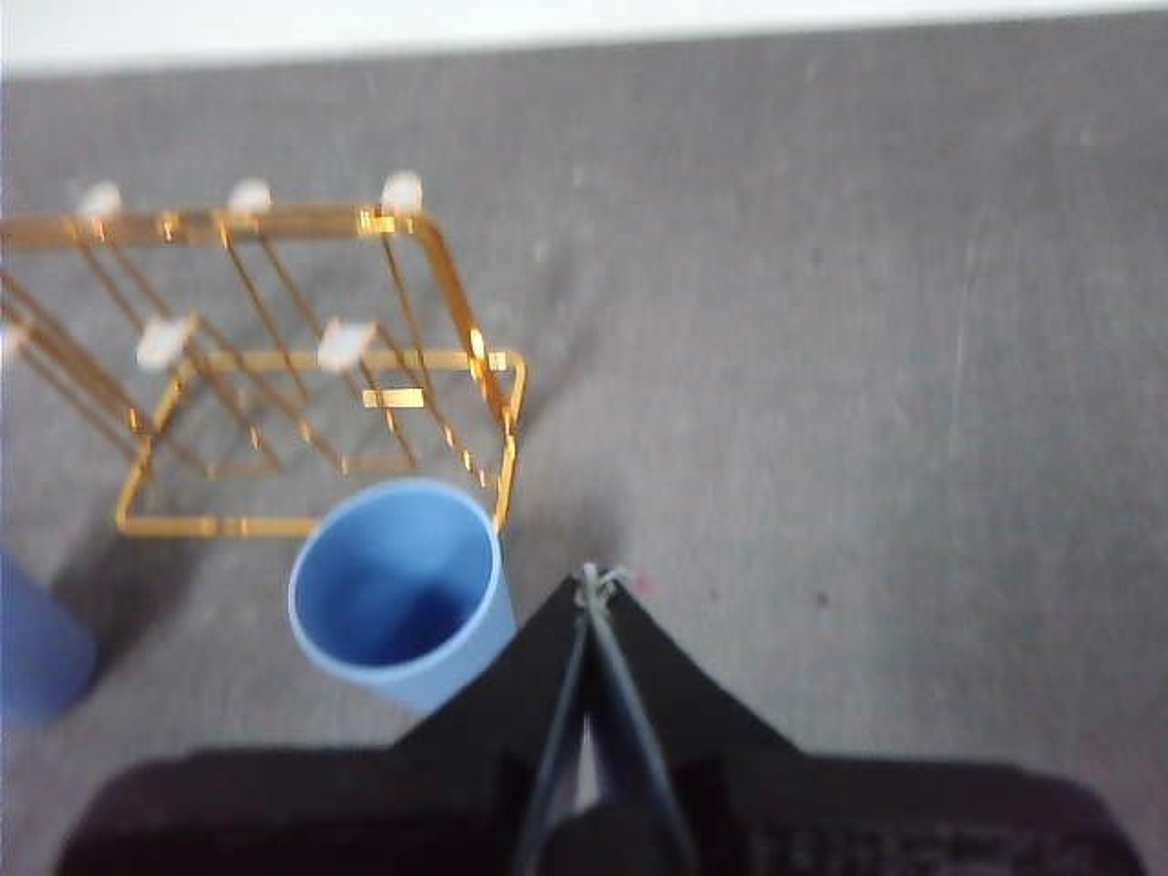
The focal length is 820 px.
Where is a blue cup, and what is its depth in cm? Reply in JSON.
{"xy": [398, 601], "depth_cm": 39.1}
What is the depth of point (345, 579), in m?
0.359
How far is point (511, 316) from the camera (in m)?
0.534
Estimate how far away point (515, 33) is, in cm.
72.1
